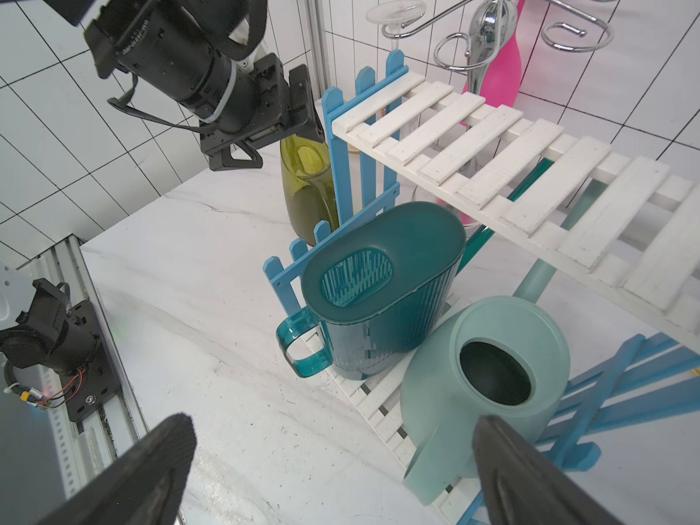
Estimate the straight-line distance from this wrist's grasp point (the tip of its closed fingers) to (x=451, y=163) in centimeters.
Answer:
18.2

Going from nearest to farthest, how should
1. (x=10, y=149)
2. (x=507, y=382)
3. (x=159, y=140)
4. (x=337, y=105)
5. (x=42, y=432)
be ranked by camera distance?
(x=507, y=382) < (x=337, y=105) < (x=42, y=432) < (x=10, y=149) < (x=159, y=140)

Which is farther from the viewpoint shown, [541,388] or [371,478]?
[371,478]

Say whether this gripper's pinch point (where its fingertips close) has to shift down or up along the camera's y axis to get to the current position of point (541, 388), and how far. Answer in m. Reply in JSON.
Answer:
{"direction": "down", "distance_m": 0.032}

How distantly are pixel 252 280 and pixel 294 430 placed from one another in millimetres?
243

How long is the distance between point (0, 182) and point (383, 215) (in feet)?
2.256

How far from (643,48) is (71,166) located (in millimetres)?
930

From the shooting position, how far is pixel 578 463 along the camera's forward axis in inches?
8.20

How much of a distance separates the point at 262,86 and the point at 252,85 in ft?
0.033

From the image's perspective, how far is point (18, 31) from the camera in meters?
0.421

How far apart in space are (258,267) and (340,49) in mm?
587

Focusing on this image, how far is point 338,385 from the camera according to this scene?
398 millimetres

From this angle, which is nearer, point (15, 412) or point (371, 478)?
point (371, 478)

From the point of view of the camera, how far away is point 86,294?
525 millimetres

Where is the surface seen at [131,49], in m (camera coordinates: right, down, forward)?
(-0.153, -0.139, 0.197)

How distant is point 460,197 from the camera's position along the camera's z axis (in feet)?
0.648

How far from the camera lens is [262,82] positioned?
0.934ft

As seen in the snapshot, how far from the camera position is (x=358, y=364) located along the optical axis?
12.86 inches

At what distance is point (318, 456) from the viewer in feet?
1.187

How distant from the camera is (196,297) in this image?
505 mm

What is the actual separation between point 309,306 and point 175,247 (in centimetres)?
45.1

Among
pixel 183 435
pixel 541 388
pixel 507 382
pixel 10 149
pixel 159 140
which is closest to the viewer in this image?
pixel 183 435

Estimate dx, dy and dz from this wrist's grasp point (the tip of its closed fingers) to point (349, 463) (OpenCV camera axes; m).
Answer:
(0.003, 0.177, 0.261)

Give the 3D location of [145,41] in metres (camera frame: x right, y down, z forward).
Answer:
(-0.144, -0.144, 0.198)

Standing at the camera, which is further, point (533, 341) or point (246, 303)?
point (246, 303)

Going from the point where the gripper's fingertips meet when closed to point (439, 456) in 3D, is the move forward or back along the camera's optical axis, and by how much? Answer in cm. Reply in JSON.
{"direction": "forward", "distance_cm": 12.3}

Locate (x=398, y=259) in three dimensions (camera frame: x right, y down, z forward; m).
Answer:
(0.043, -0.002, 0.273)
